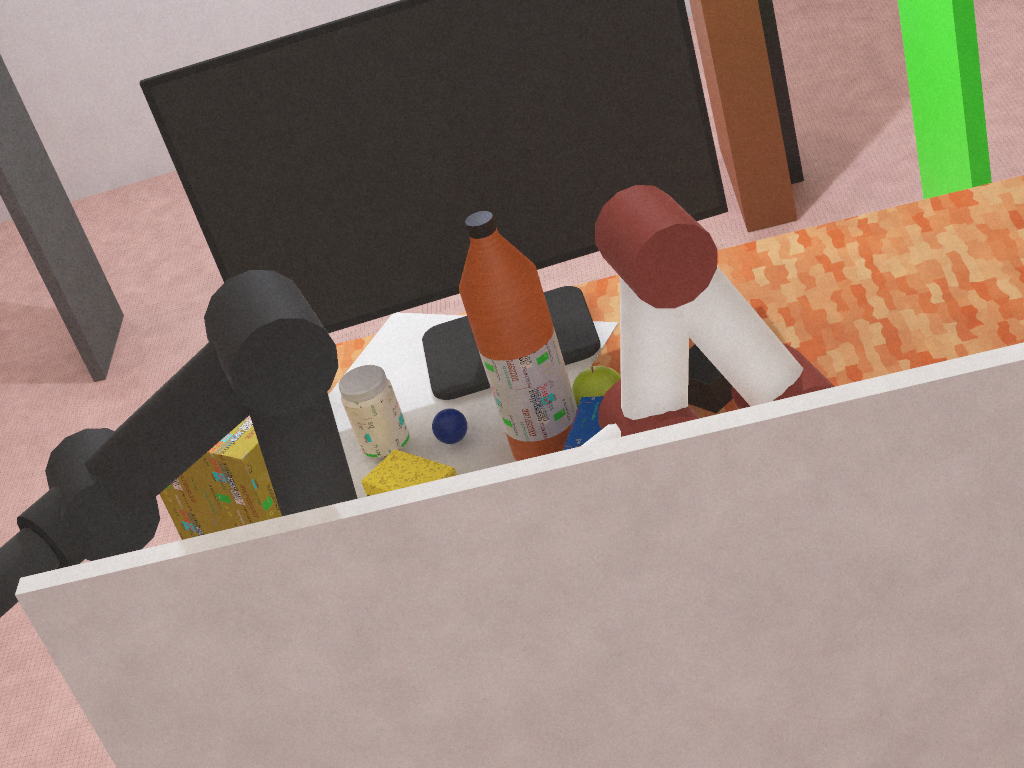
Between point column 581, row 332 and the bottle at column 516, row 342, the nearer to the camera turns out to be the bottle at column 516, row 342.
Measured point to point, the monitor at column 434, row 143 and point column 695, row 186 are 1.1 ft apart.
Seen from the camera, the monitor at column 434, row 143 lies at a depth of 6.3 ft.
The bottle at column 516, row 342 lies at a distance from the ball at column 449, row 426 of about 0.7 ft.
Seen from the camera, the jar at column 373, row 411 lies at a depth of 6.3 ft.
